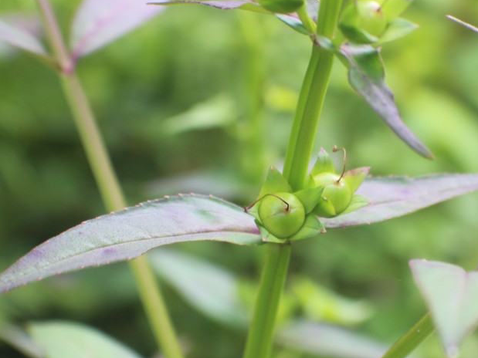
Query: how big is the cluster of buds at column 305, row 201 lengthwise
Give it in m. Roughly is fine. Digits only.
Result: 0.02
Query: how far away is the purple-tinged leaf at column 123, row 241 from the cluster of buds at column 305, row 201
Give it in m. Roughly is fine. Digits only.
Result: 0.03
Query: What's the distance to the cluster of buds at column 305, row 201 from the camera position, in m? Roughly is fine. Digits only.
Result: 0.17
